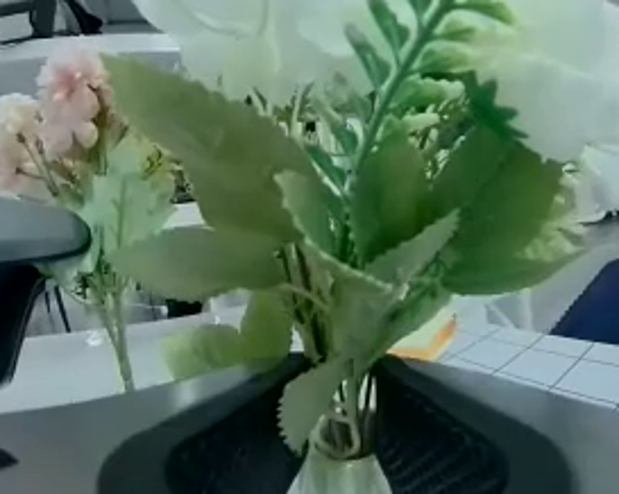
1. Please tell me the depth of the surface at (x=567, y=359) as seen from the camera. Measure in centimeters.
33 cm
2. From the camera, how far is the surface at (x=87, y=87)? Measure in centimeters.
19 cm
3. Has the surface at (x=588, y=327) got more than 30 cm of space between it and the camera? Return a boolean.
true
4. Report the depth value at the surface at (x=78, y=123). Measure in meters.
0.19 m
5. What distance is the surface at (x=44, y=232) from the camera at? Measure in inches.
6 in
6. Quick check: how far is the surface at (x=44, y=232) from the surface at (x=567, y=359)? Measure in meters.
0.49 m
